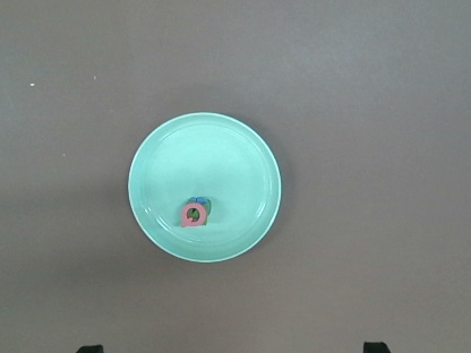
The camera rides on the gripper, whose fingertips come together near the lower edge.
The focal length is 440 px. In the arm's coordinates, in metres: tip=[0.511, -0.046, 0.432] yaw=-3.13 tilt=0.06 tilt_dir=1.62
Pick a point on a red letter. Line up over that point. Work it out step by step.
Red letter: at (196, 214)
Going straight down, the gripper lands at: (251, 181)
Offset right in the picture ≈ -0.071 m
Offset up in the picture ≈ -0.039 m
Picture right, in the arm's axes = (cos(yaw), sin(yaw)) = (cos(-3.13), sin(-3.13)) = (-1.000, -0.012)
Picture up, in the arm's axes = (-sin(yaw), cos(yaw)) = (0.012, -1.000)
Move = offset right × picture right + offset up × picture up = -0.071 × (-1.000, -0.012) + (-0.039) × (0.012, -1.000) = (0.071, 0.040) m
New position = tip + move = (0.511, -0.046) + (0.071, 0.040) = (0.582, -0.006) m
Distance to move = √(0.071² + 0.040²) = 0.081 m
Lined up already (within 0.02 m)? 0.081 ≥ 0.02, so no
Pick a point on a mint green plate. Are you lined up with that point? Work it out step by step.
Mint green plate: at (215, 152)
Going straight down, the gripper lands at: (251, 181)
Offset right in the picture ≈ -0.047 m
Offset up in the picture ≈ 0.041 m
Picture right, in the arm's axes = (cos(yaw), sin(yaw)) = (cos(-3.13), sin(-3.13)) = (-1.000, -0.012)
Picture up, in the arm's axes = (-sin(yaw), cos(yaw)) = (0.012, -1.000)
Move = offset right × picture right + offset up × picture up = -0.047 × (-1.000, -0.012) + 0.041 × (0.012, -1.000) = (0.047, -0.040) m
New position = tip + move = (0.511, -0.046) + (0.047, -0.040) = (0.558, -0.086) m
Distance to move = √(0.047² + (-0.040)²) = 0.062 m
Lined up (within 0.02 m)? 0.062 ≥ 0.02, so no
